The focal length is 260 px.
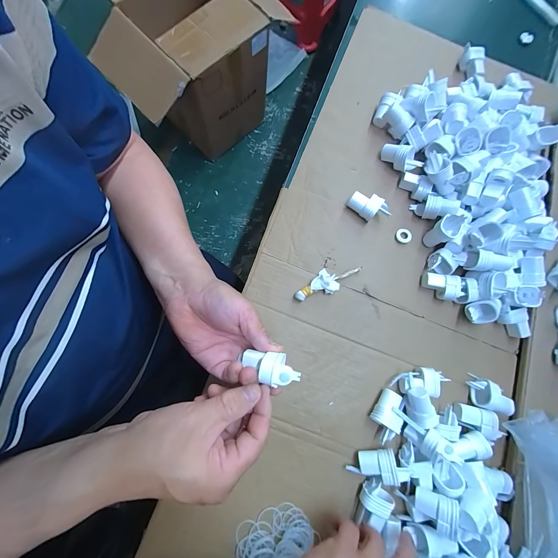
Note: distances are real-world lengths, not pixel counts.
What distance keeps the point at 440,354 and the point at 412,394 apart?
0.087 m

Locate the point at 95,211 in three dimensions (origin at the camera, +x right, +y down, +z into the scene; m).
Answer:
(-0.189, -0.070, 0.264)

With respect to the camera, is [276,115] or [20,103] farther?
[276,115]

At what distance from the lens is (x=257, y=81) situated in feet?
3.249

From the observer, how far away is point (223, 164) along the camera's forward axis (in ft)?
3.832

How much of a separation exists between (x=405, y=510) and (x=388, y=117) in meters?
0.555

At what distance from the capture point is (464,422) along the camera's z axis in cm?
33.7

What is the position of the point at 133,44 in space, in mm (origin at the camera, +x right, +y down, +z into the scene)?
(-442, -710, 776)

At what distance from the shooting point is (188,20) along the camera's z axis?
2.640ft

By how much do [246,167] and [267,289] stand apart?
3.180 ft

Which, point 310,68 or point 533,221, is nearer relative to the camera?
point 533,221

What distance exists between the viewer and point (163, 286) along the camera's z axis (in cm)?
28.6

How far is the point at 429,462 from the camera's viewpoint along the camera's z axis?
313 millimetres

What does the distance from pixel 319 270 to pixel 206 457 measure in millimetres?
259

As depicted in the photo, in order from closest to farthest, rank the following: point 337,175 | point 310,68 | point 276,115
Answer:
point 337,175
point 276,115
point 310,68

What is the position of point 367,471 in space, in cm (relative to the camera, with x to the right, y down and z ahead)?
(10.9, 23.6, 31.5)

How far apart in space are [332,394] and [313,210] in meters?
0.265

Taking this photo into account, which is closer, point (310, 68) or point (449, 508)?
point (449, 508)

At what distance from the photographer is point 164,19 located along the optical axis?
854 millimetres

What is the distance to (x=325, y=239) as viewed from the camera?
38.3 centimetres

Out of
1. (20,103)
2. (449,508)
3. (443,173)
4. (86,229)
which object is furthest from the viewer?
(443,173)

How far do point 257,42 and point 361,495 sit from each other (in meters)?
1.193

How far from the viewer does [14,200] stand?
19.9 cm
